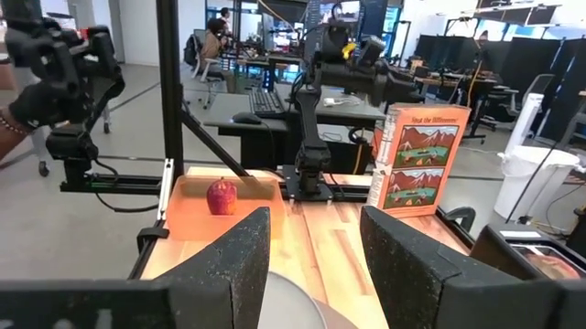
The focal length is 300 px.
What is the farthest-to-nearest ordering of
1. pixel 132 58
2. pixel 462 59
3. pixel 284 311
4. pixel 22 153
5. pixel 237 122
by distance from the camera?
pixel 132 58, pixel 462 59, pixel 22 153, pixel 237 122, pixel 284 311

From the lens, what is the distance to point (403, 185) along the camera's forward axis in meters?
0.76

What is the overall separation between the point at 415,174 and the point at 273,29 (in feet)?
12.48

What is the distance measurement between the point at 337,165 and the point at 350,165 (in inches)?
3.21

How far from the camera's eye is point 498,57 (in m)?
3.90

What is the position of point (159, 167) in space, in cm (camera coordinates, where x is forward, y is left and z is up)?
(266.1, 117.3, -1.0)

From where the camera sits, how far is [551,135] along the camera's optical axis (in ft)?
13.80

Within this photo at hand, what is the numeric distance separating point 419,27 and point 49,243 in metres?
5.53

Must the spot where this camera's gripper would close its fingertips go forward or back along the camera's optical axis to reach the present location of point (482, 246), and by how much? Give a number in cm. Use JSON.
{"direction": "forward", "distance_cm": 40.7}

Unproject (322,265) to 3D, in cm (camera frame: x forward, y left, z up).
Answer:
(60.8, -6.6, -20.3)

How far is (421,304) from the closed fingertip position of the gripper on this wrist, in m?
0.05

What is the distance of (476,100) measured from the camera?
4.20 metres

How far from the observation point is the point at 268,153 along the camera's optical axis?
1.26 meters

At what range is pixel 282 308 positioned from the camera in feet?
1.62

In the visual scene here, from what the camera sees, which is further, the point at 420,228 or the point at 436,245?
the point at 420,228

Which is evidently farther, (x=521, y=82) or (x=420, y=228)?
(x=521, y=82)

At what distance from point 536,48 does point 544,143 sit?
1348mm

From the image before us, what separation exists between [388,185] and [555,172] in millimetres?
2403

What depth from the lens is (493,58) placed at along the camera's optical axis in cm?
394.8

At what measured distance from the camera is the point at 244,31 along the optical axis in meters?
4.54

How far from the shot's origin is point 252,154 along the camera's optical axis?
1.26 metres

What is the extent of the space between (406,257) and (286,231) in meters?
0.64

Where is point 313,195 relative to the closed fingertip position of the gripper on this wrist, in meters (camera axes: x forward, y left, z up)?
(0.721, -0.054, -0.061)

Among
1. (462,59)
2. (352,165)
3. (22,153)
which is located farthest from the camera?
(462,59)

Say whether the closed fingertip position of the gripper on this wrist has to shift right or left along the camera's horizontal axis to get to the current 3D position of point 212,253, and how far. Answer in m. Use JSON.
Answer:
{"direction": "left", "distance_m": 0.029}

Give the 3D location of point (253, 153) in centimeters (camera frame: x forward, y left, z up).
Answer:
(125.7, 15.7, 5.3)

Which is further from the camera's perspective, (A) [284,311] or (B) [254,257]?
(A) [284,311]
